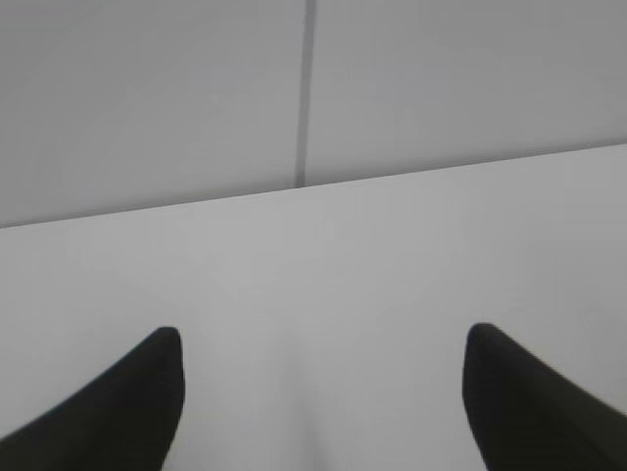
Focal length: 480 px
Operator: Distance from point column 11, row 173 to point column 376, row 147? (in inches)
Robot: Approximately 12.3 in.
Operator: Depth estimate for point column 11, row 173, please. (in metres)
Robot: It's roughly 0.377 m from the lens.
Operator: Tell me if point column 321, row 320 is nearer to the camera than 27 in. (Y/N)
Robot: Y.
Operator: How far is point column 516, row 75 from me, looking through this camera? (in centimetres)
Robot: It's 45.9 cm away.
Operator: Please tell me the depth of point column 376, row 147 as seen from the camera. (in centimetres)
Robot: Roughly 47.0 cm from the viewpoint.
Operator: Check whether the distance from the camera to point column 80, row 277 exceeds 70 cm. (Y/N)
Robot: N.
